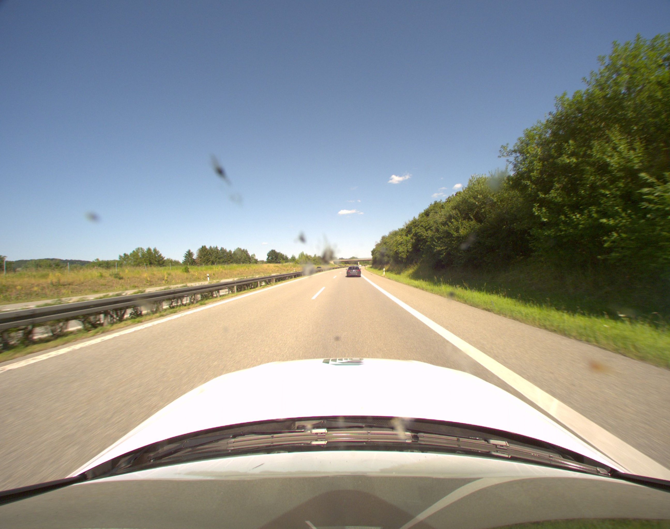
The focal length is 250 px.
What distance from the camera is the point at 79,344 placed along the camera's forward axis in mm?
4912

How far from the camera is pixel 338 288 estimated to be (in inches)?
629

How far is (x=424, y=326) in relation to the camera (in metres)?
6.05

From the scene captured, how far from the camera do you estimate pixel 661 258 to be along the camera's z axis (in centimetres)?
633

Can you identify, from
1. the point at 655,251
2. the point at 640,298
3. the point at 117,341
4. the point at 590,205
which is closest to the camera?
the point at 117,341

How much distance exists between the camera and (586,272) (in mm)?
9827

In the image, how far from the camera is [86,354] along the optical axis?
438 centimetres

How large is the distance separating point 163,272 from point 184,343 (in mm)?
36998

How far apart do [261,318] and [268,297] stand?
473cm

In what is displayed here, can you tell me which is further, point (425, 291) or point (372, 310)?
point (425, 291)

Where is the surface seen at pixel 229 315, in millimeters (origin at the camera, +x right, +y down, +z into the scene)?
(-3317, 1551, 7543)

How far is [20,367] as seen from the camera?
3.76 m

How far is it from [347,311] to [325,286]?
964 cm

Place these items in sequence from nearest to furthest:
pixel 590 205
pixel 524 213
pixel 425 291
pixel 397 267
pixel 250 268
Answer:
pixel 590 205, pixel 524 213, pixel 425 291, pixel 397 267, pixel 250 268

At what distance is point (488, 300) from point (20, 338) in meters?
12.7

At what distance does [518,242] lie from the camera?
14664mm

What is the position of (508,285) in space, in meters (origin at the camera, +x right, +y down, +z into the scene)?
(8.89, 1.18, 13.20)

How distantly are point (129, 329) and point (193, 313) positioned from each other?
196 centimetres

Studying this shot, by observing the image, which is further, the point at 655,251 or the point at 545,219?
the point at 545,219

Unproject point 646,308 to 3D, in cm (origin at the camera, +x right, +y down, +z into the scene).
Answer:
(857, 126, 699)

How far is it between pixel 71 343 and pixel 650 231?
13.8 metres

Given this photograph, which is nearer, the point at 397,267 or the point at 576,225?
the point at 576,225

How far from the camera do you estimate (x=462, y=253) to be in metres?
16.1
